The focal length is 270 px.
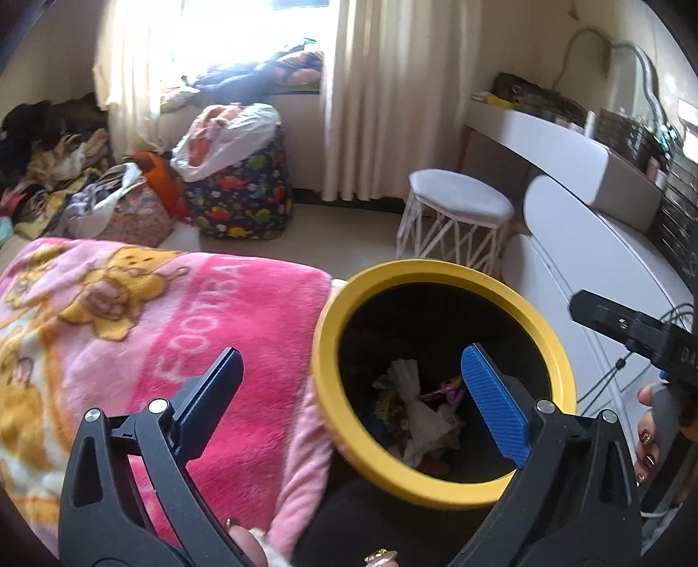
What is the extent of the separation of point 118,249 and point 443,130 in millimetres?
1292

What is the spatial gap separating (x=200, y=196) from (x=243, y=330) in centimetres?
101.4

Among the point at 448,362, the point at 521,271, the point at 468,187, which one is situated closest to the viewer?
the point at 448,362

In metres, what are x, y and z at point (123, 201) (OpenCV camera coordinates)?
(-1.066, -0.361, 0.899)

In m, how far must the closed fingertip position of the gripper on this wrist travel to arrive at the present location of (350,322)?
0.12

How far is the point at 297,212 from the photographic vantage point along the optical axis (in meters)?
1.43

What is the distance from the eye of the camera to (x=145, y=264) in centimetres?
30.4

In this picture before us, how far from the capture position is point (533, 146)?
58.4 centimetres

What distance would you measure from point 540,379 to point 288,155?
55.08 inches

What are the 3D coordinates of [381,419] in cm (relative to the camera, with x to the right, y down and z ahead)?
(4.7, 20.5, 34.8)

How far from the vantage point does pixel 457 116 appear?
3.371 feet

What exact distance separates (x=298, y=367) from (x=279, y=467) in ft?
0.32

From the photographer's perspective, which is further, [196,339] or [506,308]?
[506,308]

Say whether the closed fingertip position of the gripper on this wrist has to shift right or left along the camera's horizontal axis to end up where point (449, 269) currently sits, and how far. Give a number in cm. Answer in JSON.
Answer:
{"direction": "right", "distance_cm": 12.5}

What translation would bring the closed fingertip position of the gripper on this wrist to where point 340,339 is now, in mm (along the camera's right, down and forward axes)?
(-7, 18, 98)

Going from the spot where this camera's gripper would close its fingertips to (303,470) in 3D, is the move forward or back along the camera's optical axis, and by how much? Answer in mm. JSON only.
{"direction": "forward", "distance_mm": 37}

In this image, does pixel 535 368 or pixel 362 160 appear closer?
pixel 535 368

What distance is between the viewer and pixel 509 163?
116.1 centimetres

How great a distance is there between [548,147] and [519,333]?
580 millimetres

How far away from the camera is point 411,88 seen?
98.7 centimetres

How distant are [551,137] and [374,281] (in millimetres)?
669

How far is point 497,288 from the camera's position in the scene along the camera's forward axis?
11.89 inches

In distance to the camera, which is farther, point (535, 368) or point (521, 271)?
point (521, 271)

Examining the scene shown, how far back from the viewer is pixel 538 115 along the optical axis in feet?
2.63

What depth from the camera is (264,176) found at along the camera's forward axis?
103.5 centimetres

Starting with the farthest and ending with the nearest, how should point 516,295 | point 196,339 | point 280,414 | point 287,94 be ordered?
point 287,94 → point 516,295 → point 196,339 → point 280,414

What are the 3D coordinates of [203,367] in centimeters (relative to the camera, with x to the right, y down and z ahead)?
(-13.7, 8.5, 21.6)
